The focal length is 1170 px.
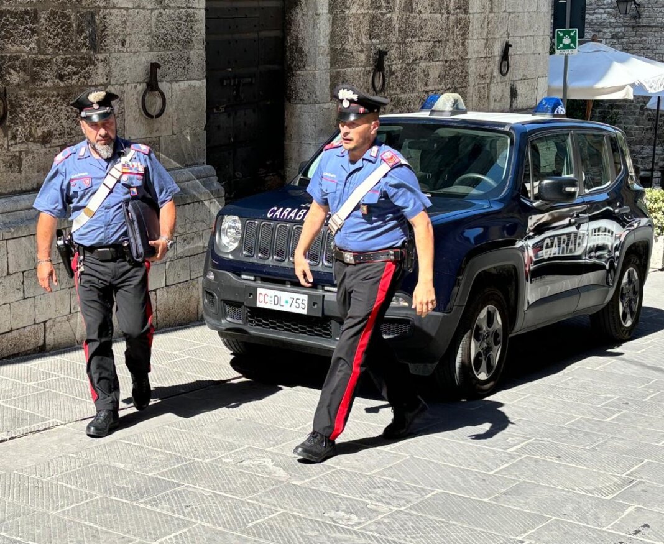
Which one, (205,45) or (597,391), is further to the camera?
(205,45)

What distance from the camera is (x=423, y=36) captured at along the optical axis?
13359mm

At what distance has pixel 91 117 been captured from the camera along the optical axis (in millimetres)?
6258

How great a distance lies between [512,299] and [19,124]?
11.8 feet

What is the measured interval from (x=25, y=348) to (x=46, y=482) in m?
2.76

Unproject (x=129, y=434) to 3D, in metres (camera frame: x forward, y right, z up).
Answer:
(6.36, -1.10, -0.88)

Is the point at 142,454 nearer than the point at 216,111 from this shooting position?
Yes

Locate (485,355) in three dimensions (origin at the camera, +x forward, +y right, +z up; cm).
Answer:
(725, 95, -51)

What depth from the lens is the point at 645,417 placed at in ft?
23.1

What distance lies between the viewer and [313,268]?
272 inches

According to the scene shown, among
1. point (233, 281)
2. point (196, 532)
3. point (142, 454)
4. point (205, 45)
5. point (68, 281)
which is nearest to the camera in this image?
point (196, 532)

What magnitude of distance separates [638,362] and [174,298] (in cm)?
363

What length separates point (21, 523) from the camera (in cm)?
499

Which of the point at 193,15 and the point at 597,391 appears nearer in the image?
the point at 597,391

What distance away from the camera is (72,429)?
645cm

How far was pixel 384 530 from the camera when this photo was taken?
500cm

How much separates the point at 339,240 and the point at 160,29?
3941 millimetres

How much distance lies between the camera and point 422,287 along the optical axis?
5816 mm

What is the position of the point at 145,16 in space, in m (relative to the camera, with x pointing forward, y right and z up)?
(9.10, -1.44, 1.98)

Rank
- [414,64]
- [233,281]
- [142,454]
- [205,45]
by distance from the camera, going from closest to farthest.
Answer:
[142,454], [233,281], [205,45], [414,64]

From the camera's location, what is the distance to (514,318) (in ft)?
24.7

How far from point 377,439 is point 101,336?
1601 mm

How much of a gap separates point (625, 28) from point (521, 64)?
1270 centimetres
